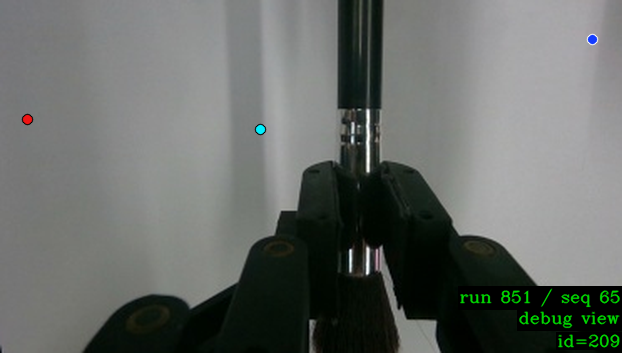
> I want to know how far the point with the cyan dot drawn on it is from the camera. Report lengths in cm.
15.2 cm
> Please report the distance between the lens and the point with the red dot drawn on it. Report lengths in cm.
13.5 cm
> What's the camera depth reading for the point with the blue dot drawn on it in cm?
17.3 cm
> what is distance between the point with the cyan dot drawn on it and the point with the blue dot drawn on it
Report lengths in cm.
17.1 cm
